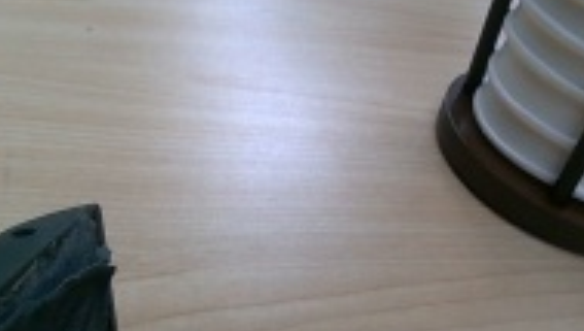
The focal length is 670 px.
1. What's the range from the camera to the holder located at (576, 214)?
[a] 4.8 inches
[b] 8.1 inches
[c] 2.9 inches
[d] 13.6 inches
b
2. I need to know which is nearer the camera, the spot at pixel (32, 295) or the spot at pixel (211, 286).
[a] the spot at pixel (211, 286)
[b] the spot at pixel (32, 295)
b
3. Would you say the spot at pixel (378, 159) lies more than 4 inches from where the camera is?
[a] Yes
[b] No
a
4. Distance of the spot at pixel (186, 310) from camera < 10 inches?
[a] Yes
[b] No
a
5. Estimate the distance that separates the holder located at (576, 214) and the spot at pixel (211, 286).
[a] 7.0 inches
[b] 2.0 inches
[c] 3.0 inches
[d] 4.6 inches
d
